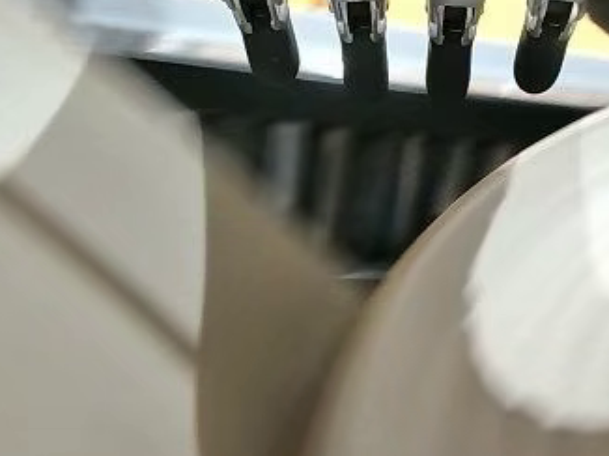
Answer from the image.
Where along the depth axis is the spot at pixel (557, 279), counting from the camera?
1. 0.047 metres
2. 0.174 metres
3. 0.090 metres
3
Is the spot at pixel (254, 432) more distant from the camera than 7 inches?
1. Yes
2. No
2
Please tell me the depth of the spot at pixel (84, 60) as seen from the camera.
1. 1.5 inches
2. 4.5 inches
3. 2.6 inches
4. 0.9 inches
2
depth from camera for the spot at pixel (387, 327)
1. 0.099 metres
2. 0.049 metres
1
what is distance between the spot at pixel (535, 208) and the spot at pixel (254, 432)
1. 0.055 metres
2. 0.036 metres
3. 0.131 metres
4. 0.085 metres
1
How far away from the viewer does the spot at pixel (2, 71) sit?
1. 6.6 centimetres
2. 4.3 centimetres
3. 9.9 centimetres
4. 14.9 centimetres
3
